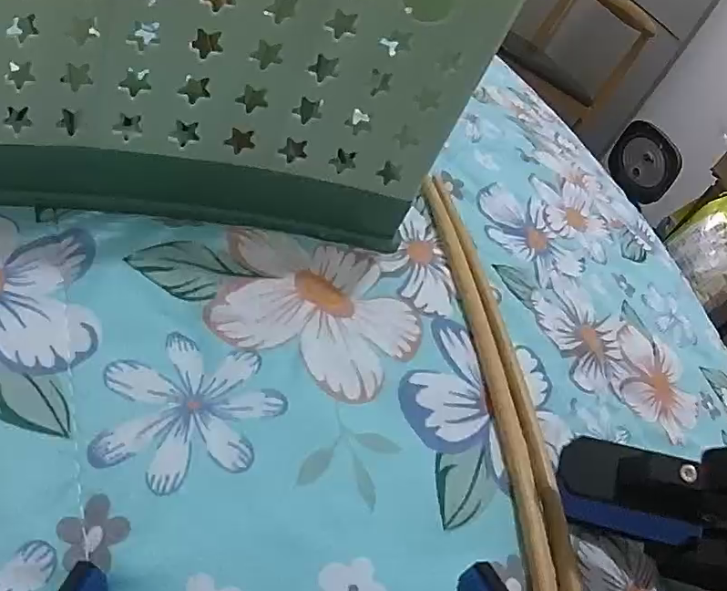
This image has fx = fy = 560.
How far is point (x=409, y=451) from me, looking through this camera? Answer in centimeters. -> Point (x=409, y=451) sits about 15.6 cm away.
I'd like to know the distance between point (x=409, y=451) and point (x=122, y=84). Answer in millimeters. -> 142 mm or so.
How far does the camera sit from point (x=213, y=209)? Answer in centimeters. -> Maybe 19.3 cm.
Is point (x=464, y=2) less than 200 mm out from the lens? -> Yep
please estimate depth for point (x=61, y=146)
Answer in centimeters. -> About 16.3 cm from the camera.
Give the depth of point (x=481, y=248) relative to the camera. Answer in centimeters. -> Close to 25.6 cm.
